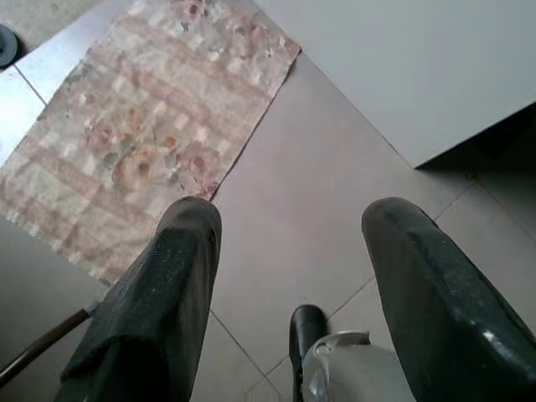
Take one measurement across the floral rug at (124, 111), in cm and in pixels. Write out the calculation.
Physical span ≈ 38.3 cm
Opposite edges: (71, 73), (220, 181)
Apparent span = √((220 - 71)² + (181 - 73)²) = 184 px
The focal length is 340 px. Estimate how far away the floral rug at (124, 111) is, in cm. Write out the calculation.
Depth = focal length · physical span / apparent span = 340 · 38.3 / 184 = 70.8 cm
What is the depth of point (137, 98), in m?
0.691
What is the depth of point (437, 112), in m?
0.515
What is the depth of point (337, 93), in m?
0.702
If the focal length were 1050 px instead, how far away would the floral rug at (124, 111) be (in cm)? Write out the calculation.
Depth = focal length · physical span / apparent span = 1050 · 38.3 / 184 = 218.6 cm
